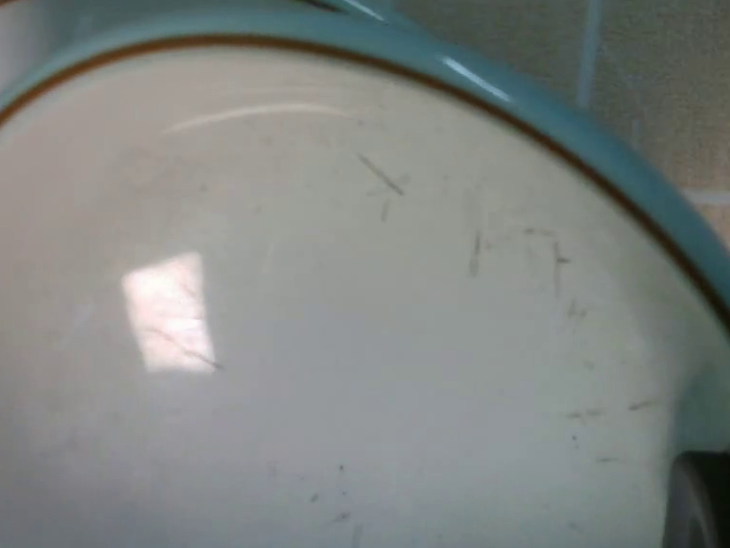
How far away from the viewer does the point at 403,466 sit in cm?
15.5

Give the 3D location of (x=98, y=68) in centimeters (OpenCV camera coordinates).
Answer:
(-4.3, -3.3, 14.6)

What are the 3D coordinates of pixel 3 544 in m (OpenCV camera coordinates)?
(-0.069, 0.052, 0.172)

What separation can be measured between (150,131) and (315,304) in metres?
0.040

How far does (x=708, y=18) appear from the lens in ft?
0.518

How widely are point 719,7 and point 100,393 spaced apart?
0.442ft

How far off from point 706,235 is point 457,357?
5.4 centimetres

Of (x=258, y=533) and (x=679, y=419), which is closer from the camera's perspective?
(x=679, y=419)

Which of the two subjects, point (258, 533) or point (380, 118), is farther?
point (258, 533)

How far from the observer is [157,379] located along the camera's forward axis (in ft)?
0.529

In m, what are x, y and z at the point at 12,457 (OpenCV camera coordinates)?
(-0.066, 0.035, 0.169)

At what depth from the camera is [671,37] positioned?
15.9 centimetres

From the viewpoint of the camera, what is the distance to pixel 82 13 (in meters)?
0.153

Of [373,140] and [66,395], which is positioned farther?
[66,395]

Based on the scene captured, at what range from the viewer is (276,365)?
157 millimetres

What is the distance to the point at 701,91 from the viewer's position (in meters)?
0.160

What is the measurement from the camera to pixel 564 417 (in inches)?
5.79

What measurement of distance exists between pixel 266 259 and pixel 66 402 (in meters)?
0.048

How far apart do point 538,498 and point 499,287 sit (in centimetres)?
3.8

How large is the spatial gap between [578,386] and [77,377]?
9.1 cm

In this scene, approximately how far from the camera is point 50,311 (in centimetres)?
16.2
